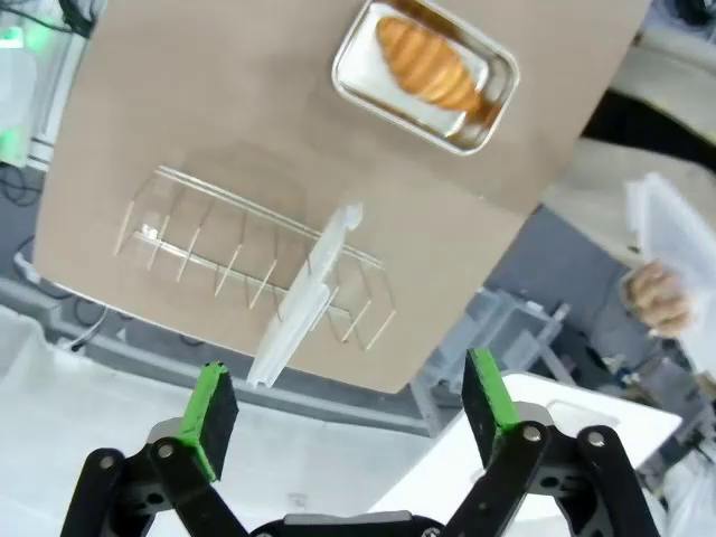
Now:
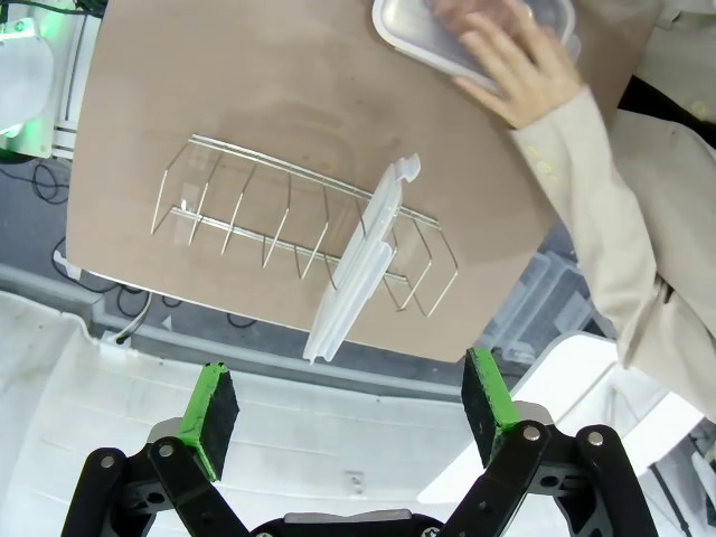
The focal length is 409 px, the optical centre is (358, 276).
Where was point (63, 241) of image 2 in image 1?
[28, 243]
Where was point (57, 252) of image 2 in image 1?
[20, 254]
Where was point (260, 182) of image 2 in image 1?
[217, 216]
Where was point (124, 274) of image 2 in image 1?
[86, 289]
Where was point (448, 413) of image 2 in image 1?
[392, 441]
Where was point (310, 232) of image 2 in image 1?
[260, 265]
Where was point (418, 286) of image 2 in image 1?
[358, 322]
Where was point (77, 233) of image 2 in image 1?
[46, 246]
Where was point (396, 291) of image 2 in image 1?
[338, 324]
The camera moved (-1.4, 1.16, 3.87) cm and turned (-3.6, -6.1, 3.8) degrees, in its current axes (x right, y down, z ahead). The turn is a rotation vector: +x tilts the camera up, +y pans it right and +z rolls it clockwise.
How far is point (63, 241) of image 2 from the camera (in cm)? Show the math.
Match in image 1: (28, 243)
Lens distortion: too large to triangulate
Depth by eye ≈ 130.1 cm
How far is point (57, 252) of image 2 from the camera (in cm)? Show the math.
Match in image 1: (20, 254)
Lens distortion: too large to triangulate
Depth by eye ≈ 131.5 cm
